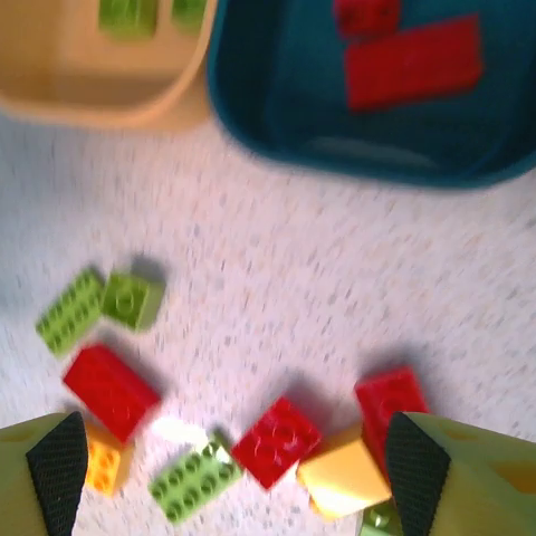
In the camera picture, the jaws need to travel toward the red lego located at (284, 438) by going down.
Along the gripper's pointing direction, the yellow block located at (343, 479) lies ahead of the fingertips by 9cm.
The fingertips would come level with the red lego located at (284, 438) after a forward move of 11cm.
The sideways and vertical offset from the gripper's axis to the yellow block located at (343, 479) is 6cm right and 12cm down.
Compared with the fingertips, the red lego located at (284, 438) sits off to the side by 3cm right.
